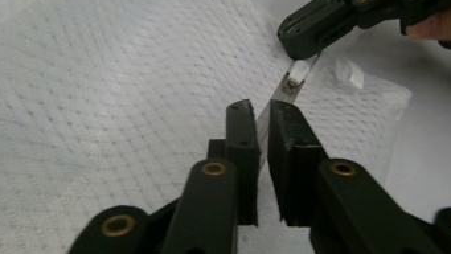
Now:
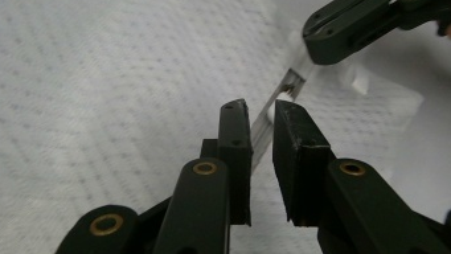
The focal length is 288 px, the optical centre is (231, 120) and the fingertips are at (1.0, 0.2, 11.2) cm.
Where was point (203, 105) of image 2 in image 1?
[214, 104]
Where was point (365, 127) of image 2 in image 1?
[362, 123]
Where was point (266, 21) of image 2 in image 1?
[263, 33]
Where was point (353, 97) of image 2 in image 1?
[350, 93]
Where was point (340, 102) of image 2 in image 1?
[339, 99]
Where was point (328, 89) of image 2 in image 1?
[326, 87]
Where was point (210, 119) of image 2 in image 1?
[221, 117]
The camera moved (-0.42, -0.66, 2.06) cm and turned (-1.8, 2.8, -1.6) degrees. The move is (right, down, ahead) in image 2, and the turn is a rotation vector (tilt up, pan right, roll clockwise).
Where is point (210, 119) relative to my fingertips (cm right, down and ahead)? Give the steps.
In image 1: (221, 117)
Lens distortion: small
Without the rotation = (221, 117) rotated by (1.8, -2.8, 1.6) degrees = (207, 107)
Disparity in y = 107 - 119 = -12 px
Pixels from centre = 107 - 120 = -13 px
Depth = (focal length * move down - pixels from centre * move ahead) / disparity = (288 * (-0.66) - (-13) * 2.06) / (-12) = (-190.08 - (-26.78)) / (-12) = -163.3 / (-12) = 13.6 cm
Right of the camera = (x - centre x) * depth / focal length = (210 - 231) * 13.6 / 288 = -1.0 cm
Down from the camera = (y - centre y) * depth / focal length = (119 - 120) * 13.6 / 288 = 0.0 cm
From the fingertips = (right, down, depth) - fingertips = (-1.0, 0.0, 13.6) - (1.0, 0.2, 11.2) = (-2.0, -0.2, 2.4) cm
Would closing now pinch that exact spot? no
